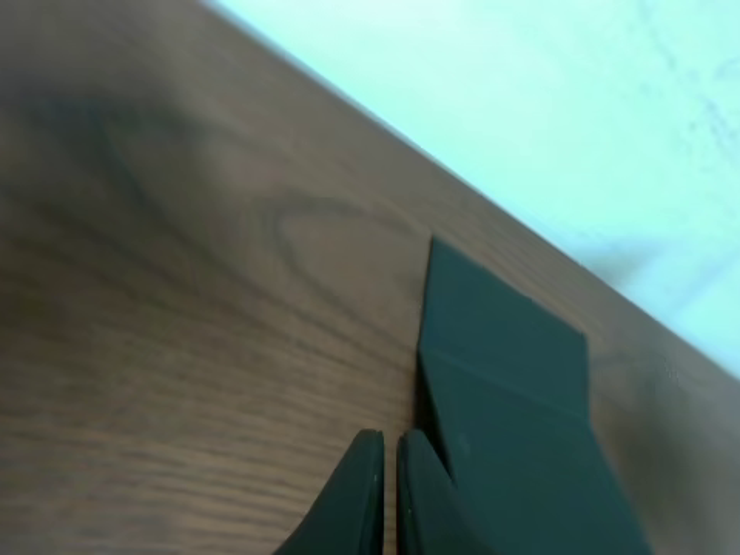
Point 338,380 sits 25.4 cm from the camera.
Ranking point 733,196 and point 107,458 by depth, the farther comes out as point 733,196.
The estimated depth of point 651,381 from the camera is 51.4 cm.
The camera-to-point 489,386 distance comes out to 32.5 cm.
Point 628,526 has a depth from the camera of 32.6 cm.
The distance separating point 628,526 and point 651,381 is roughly 23.1 cm.
